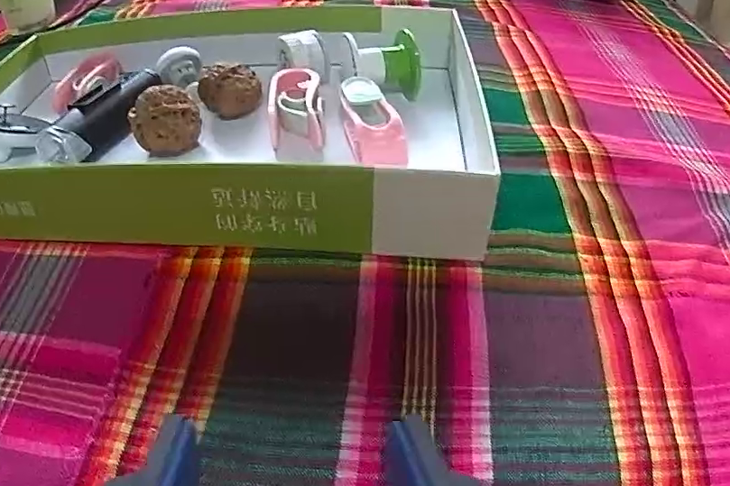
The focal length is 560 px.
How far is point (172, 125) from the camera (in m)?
0.218
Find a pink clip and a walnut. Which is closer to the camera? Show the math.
Pink clip: at (98, 70), depth: about 27.0 cm
Walnut: at (228, 91), depth: about 23.5 cm
Depths: 23.5 < 27.0
Closer to the camera: walnut
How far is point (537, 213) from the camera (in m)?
0.191
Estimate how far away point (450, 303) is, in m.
0.167
